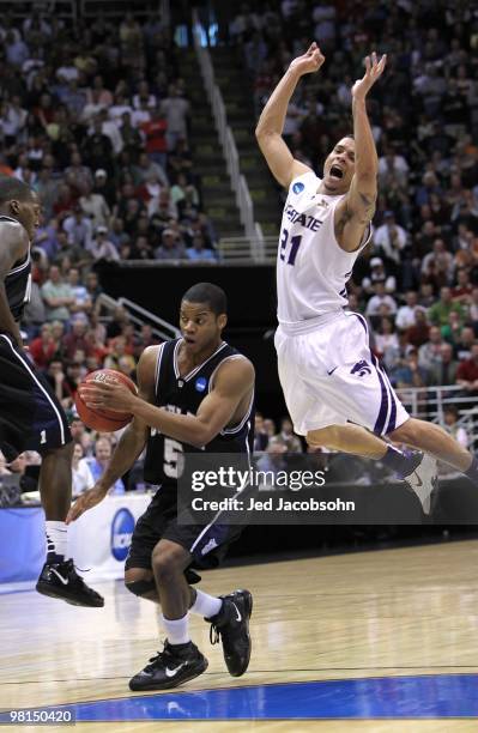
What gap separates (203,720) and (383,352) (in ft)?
40.8

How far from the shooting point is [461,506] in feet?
52.3

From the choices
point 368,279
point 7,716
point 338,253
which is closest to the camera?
point 7,716

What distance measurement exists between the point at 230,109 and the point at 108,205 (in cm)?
500

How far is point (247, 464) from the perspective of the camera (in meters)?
6.97

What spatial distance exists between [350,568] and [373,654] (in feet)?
20.8

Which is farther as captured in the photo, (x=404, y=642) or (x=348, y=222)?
(x=404, y=642)

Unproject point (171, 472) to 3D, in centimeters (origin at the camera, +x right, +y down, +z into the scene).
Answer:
(-34, 54, 679)

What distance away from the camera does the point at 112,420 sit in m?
6.22

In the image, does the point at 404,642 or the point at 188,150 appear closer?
the point at 404,642

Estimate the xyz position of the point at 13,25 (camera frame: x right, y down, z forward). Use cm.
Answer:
(-391, -592, 2334)

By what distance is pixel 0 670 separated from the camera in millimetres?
7824

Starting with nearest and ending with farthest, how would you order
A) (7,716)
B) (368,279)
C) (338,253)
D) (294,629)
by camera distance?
(7,716) → (338,253) → (294,629) → (368,279)

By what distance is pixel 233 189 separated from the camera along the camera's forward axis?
2244 centimetres

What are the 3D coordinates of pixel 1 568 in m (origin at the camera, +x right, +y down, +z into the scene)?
(-2.28, 1.94, 12.91)

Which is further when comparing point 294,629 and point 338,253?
point 294,629

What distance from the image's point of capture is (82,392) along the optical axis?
19.4 feet

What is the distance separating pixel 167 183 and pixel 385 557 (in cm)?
781

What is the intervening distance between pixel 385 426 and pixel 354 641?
200 centimetres

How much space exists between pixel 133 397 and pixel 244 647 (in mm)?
1724

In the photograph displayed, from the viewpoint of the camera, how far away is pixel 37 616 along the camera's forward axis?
35.6 feet

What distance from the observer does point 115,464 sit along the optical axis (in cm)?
664

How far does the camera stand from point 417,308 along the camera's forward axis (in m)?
18.4
